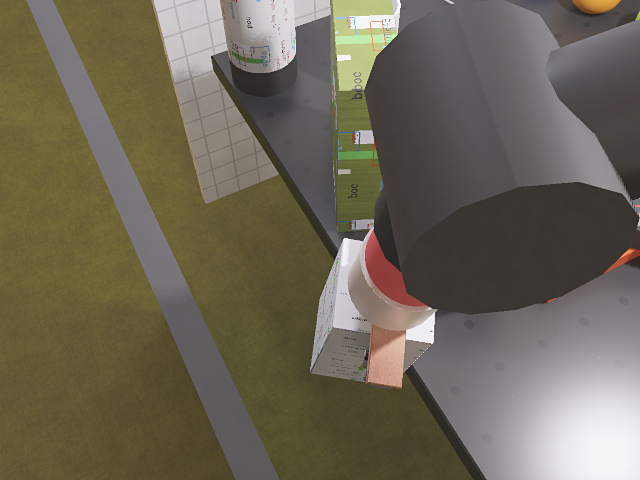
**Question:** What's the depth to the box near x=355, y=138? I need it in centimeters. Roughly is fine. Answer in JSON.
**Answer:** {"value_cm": 62}

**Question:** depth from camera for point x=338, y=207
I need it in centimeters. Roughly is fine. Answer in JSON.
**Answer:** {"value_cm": 71}

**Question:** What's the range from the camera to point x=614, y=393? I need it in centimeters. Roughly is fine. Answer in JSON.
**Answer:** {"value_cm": 63}

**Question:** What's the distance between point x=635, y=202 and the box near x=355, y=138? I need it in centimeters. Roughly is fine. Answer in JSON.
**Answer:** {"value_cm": 29}

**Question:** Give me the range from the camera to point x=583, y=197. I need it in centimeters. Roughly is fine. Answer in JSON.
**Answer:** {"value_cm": 23}

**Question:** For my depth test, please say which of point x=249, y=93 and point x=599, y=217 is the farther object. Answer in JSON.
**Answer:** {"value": "point x=249, y=93"}

